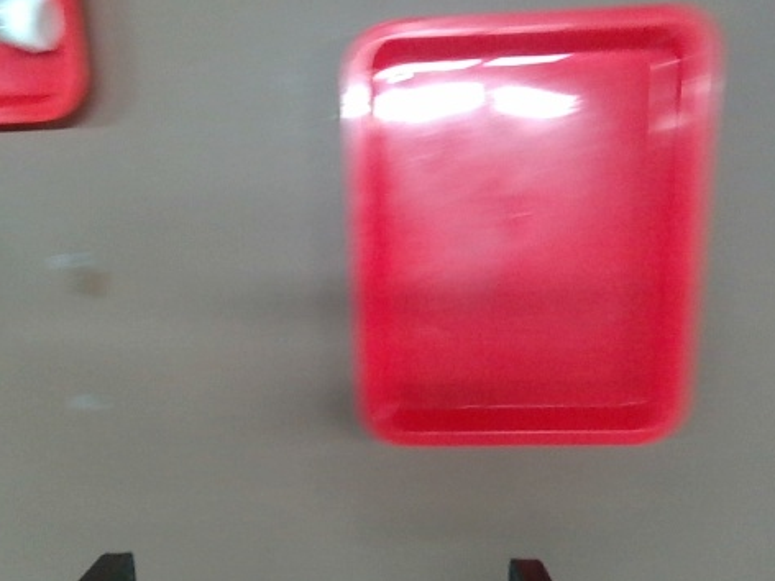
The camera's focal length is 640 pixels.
(1) Judging by the image, how wide do you think the red tray at x=527, y=150 is?
Solution: Approximately 26.7 cm.
(2) Let me know the depth of the red tray at x=527, y=150.
Solution: Approximately 50.0 cm.
